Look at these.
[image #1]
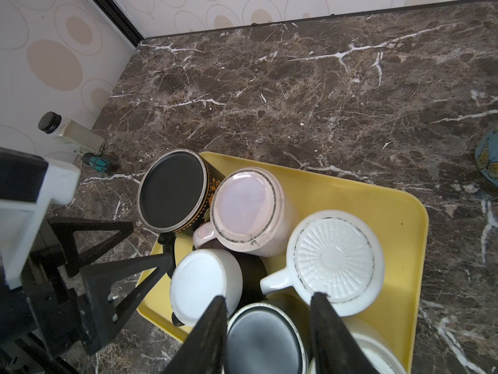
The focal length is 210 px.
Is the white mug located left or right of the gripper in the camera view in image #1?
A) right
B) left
A) right
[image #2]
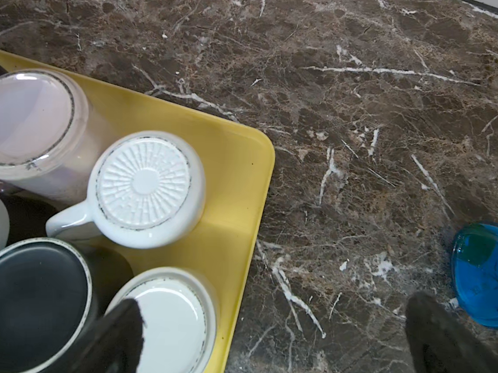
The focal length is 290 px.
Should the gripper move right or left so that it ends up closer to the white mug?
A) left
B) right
A) left
